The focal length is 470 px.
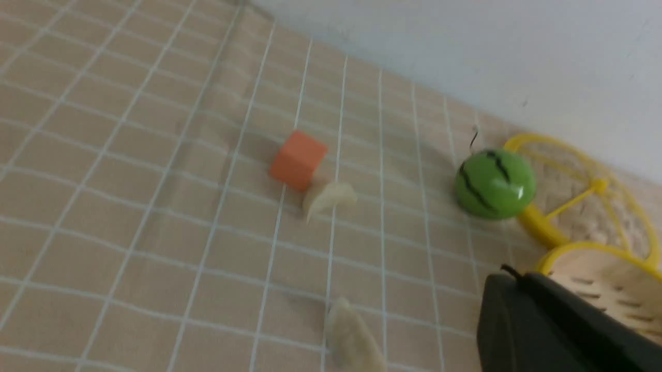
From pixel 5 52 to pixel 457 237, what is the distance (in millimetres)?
432

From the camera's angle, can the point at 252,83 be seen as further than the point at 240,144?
Yes

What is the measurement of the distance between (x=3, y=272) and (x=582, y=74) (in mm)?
659

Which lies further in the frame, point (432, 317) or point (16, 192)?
point (432, 317)

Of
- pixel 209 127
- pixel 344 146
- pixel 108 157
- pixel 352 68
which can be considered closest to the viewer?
pixel 108 157

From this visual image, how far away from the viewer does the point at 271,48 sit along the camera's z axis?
1.798 ft

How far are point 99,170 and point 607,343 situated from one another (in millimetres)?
349

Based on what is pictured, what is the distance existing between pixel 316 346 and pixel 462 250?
192 millimetres

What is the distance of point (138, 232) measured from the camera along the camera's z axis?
0.329m

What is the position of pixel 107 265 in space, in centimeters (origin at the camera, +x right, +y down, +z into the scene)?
(-14.6, 4.8, 30.5)

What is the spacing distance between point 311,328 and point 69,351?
0.150 metres

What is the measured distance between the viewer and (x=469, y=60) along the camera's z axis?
2.026 feet

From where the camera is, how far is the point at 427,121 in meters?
0.584

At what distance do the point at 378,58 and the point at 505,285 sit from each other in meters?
0.555

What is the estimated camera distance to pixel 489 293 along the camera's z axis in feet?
0.359

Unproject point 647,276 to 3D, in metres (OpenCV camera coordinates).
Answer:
(0.295, 0.080, 0.441)

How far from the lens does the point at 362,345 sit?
34.2cm

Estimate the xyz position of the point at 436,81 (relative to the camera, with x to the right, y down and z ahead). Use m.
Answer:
(0.142, -0.152, 0.644)

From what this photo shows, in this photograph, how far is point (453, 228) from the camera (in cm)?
46.8

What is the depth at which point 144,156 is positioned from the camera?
14.70 inches

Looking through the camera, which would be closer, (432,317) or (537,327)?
(537,327)

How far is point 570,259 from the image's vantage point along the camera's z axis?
0.438m

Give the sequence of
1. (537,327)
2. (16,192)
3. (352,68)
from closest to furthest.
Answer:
(537,327) < (16,192) < (352,68)
